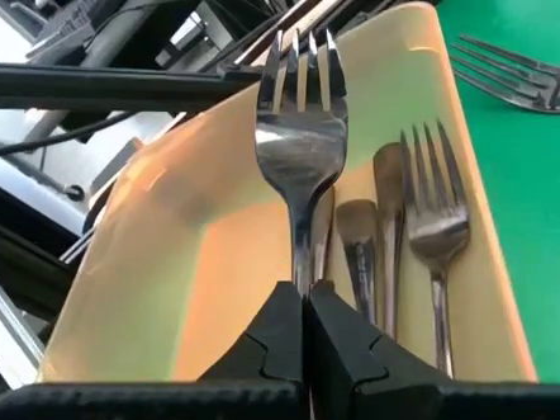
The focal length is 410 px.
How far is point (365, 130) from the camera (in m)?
0.209
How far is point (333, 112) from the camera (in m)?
0.115
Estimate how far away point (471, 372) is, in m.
0.139
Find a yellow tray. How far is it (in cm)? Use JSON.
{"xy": [188, 260], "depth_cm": 27.2}
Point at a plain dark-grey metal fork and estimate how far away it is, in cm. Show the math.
Position in the image: (300, 131)
Endpoints: (257, 161), (343, 165)
Span in pixels = sqrt((343 - 257)**2 + (165 - 161)**2) = 86 px
Actual span ~ 2.3 cm
Depth = focal length * actual span / span in pixels = 410 * 2.3 / 86 = 11.0 cm
